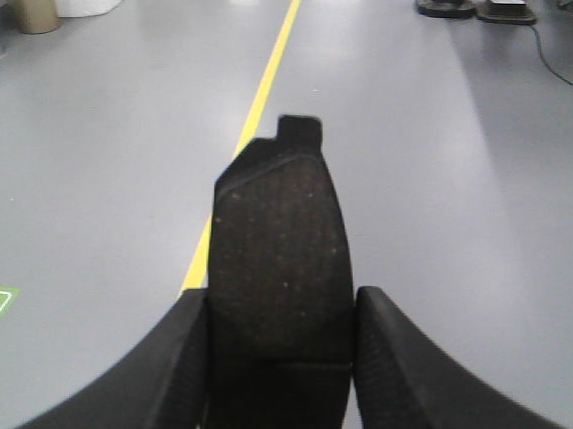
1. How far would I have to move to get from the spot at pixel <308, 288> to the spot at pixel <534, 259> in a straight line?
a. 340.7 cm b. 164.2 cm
b
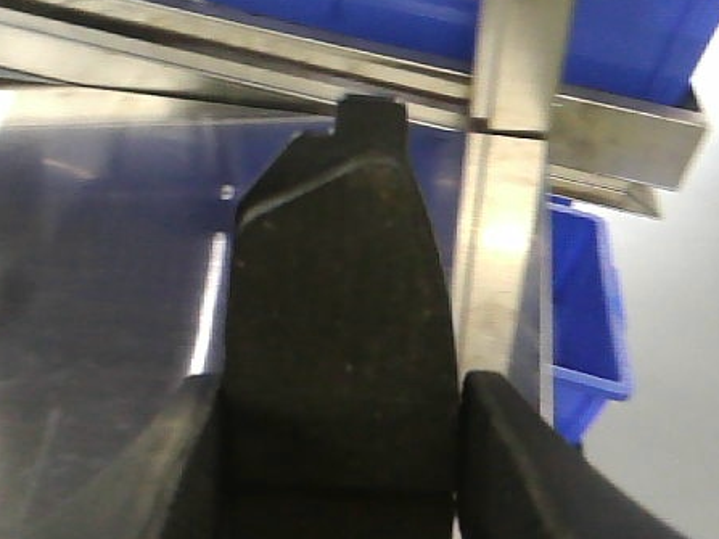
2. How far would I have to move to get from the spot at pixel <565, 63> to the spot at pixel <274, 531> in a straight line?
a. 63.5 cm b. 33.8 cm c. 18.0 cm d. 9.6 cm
a
